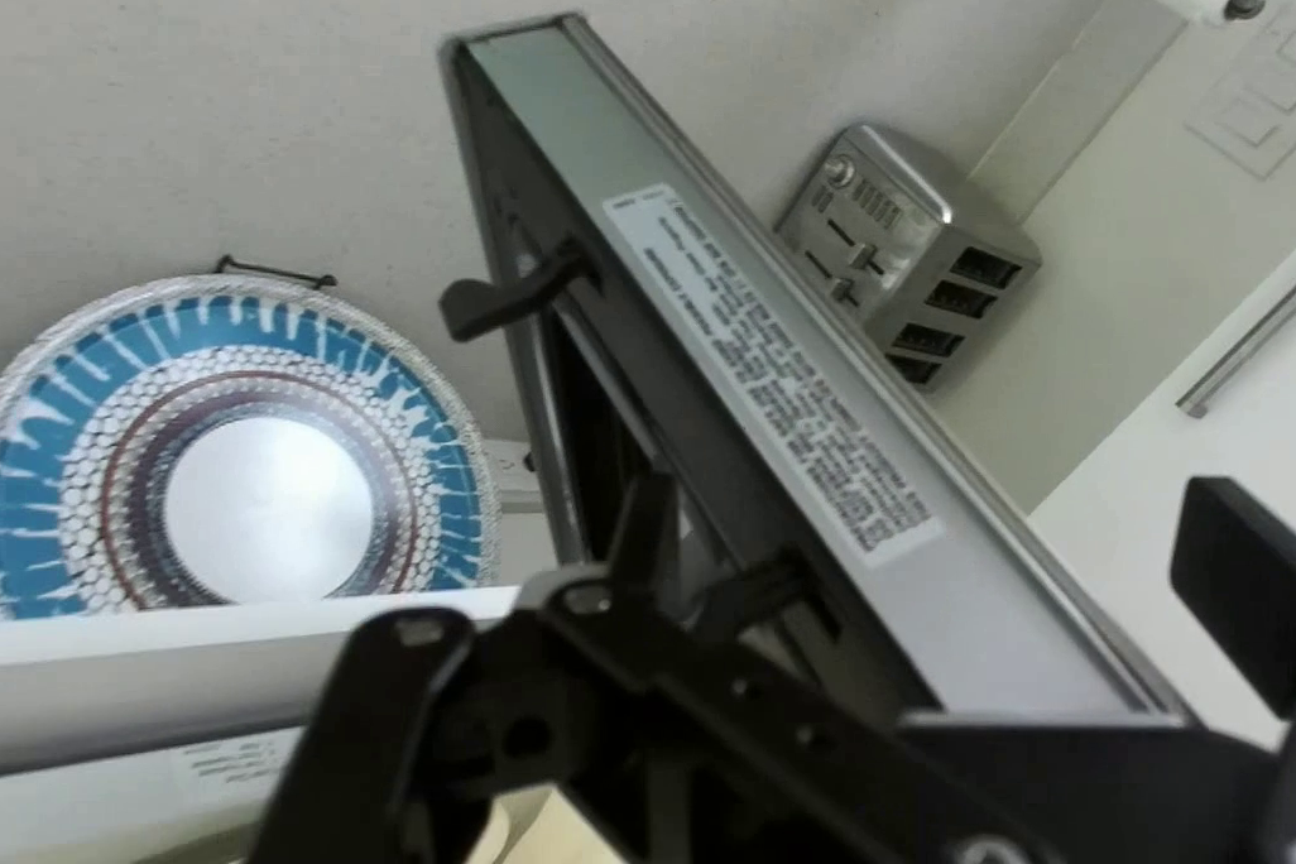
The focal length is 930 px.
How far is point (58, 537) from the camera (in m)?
0.675
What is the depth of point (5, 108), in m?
0.647
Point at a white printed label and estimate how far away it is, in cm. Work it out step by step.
Pixel: (224, 771)
Endpoints: (234, 739), (243, 800)
Apparent size = √((243 - 234)² + (800 - 739)²) = 62 px
Real size ≈ 2.5 cm
Depth = focal length · real size / apparent size = 930 · 2.5 / 62 = 37.5 cm
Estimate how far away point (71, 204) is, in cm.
71.4
